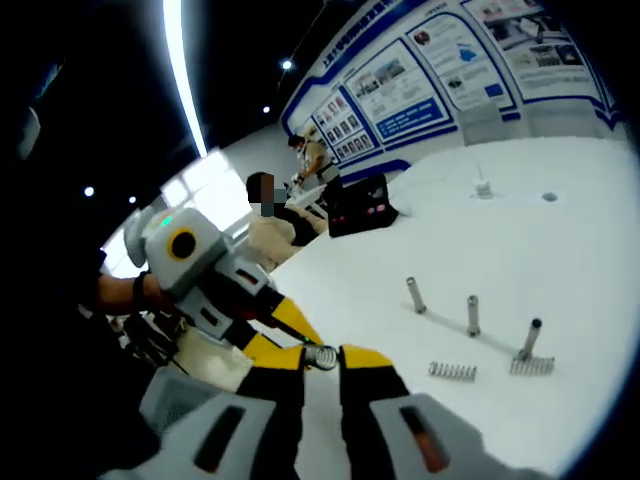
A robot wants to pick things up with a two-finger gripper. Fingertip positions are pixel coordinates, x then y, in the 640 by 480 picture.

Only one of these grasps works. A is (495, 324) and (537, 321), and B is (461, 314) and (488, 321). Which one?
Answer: B

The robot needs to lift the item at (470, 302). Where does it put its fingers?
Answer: [[459, 320], [488, 315]]

